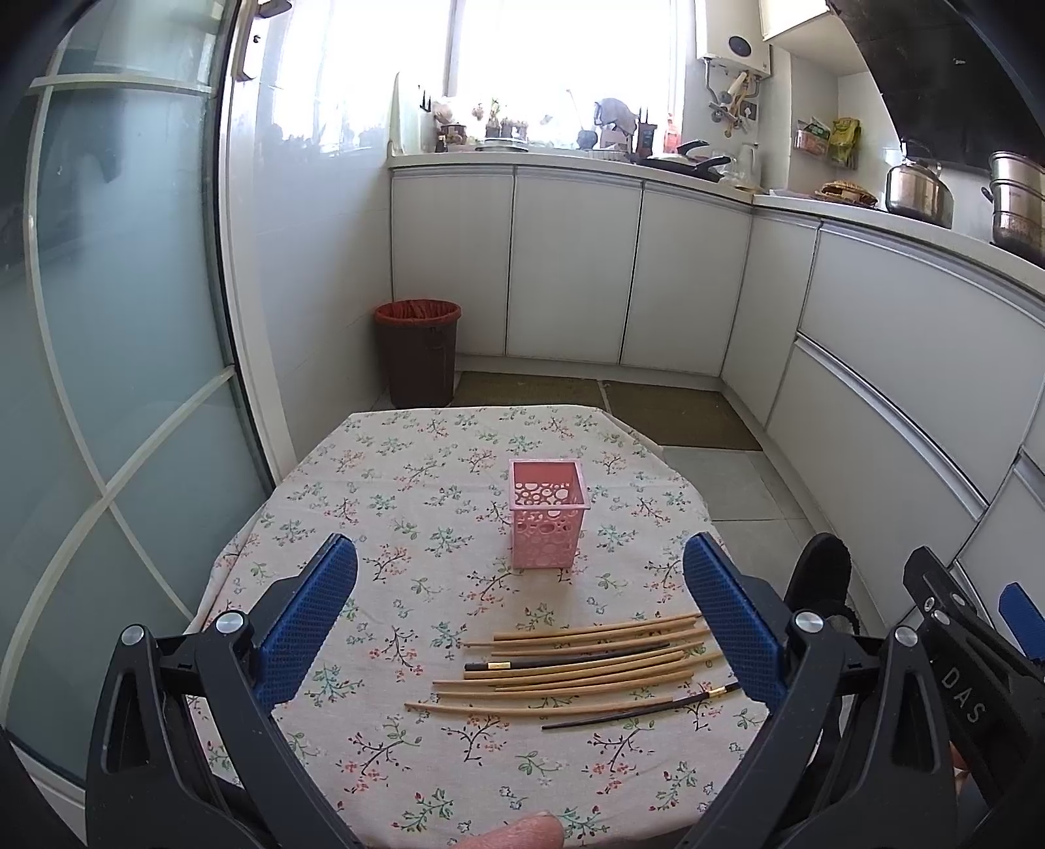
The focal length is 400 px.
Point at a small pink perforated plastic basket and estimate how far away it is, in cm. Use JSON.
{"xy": [553, 535], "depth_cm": 40.1}
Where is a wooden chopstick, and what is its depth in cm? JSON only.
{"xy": [661, 700], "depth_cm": 29.0}
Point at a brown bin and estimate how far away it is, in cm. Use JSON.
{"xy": [415, 331], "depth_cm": 105.9}
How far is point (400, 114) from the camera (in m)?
0.956
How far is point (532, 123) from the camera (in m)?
1.439
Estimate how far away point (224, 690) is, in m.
0.044
